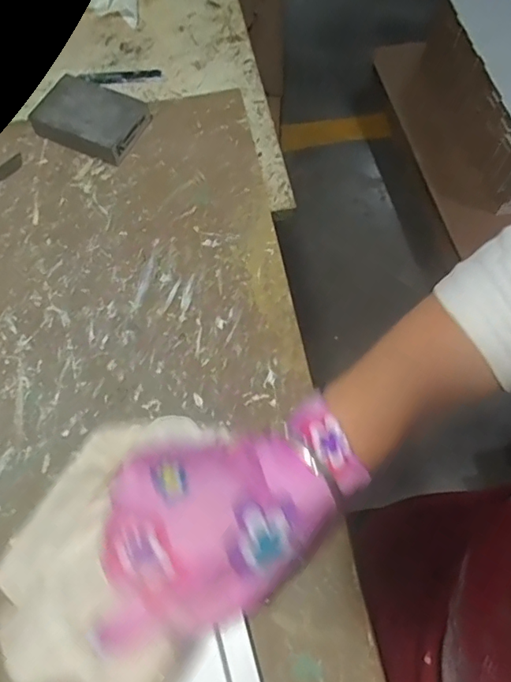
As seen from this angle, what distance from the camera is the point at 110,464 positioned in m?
0.349

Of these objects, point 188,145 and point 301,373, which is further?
point 188,145

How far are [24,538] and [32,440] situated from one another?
0.080 m

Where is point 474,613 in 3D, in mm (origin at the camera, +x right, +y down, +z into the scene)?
(108, 134, 250)

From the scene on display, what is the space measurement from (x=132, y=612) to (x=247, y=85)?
55.0 cm

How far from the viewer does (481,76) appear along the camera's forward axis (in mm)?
1476

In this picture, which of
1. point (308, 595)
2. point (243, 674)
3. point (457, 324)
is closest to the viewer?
point (457, 324)

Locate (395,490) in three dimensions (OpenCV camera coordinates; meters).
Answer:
(0.387, 0.413, 1.403)

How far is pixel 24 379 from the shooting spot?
42.8 centimetres

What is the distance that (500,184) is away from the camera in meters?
1.394

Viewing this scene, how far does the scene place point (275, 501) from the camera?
267 mm

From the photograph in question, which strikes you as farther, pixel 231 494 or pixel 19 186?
pixel 19 186

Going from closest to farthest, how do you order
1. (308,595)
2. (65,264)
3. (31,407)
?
1. (308,595)
2. (31,407)
3. (65,264)

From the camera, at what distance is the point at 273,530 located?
26.2 cm

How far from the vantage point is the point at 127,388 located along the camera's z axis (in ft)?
1.395

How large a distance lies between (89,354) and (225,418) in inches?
5.16

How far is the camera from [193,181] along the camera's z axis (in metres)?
0.516

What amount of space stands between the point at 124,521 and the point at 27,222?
0.349 meters

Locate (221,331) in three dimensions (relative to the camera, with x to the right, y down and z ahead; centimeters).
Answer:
(-3.0, -0.9, 44.6)

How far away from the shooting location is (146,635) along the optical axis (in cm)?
25.6

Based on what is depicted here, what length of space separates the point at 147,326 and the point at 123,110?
23.3 cm

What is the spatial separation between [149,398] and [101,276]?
0.130 m

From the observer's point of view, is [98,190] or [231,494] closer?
[231,494]
